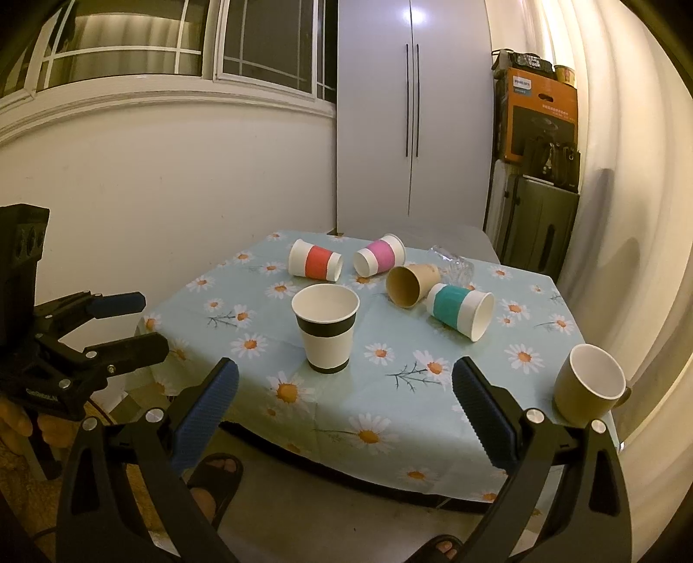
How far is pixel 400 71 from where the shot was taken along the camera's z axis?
1.198 metres

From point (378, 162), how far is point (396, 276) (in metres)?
1.370

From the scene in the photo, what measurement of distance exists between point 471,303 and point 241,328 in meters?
0.336

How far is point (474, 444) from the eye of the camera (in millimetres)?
215

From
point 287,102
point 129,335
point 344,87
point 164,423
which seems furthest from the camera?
point 344,87

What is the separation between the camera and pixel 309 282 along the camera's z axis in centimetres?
50.6

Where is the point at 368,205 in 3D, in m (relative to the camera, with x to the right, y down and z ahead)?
(0.169, -0.551, 1.717)

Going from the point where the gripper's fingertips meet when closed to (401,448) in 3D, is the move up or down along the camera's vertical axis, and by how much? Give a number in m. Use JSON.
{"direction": "down", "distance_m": 0.136}

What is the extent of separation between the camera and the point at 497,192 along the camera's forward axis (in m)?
1.264

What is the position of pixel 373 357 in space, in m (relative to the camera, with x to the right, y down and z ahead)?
(0.039, 0.090, 0.336)

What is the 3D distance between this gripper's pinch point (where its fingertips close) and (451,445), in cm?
19.2

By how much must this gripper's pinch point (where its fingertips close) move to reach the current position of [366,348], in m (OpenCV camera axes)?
(0.030, 0.045, 0.221)

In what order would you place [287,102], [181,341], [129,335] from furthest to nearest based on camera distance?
[287,102] > [129,335] > [181,341]

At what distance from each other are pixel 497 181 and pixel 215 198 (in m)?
1.441

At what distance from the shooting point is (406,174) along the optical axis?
5.016 ft

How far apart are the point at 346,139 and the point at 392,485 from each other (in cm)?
177.4

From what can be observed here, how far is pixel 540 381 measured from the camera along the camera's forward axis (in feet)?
0.883

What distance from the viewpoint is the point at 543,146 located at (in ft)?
2.630

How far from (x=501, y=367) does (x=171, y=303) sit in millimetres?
567

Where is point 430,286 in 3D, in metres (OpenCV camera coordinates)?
(0.142, -0.003, 0.419)

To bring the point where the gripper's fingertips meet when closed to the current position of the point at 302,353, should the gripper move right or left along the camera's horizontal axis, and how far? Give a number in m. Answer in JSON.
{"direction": "left", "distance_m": 0.055}

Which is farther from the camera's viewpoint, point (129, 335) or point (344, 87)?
point (344, 87)

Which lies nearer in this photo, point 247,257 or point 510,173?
point 247,257

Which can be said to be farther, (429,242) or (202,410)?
(429,242)

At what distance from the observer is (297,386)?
0.951 ft

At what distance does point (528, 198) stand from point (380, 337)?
1026 mm

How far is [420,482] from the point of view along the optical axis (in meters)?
0.261
